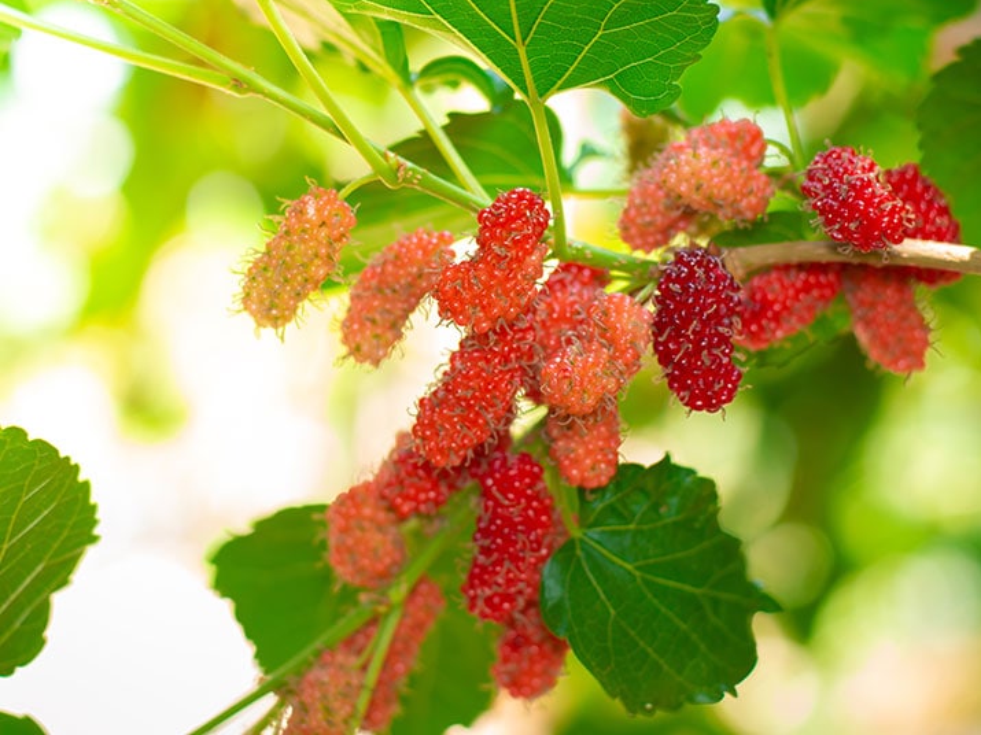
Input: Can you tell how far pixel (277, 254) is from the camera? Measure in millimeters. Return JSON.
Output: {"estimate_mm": 245}
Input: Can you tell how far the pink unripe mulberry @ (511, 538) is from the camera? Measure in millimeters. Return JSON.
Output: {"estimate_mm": 264}
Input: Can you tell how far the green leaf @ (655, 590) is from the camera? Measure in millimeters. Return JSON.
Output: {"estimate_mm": 272}
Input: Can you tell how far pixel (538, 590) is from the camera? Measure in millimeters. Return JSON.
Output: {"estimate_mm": 275}
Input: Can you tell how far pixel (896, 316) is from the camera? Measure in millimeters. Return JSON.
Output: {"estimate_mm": 280}
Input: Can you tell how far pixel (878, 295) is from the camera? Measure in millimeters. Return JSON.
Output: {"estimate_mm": 280}
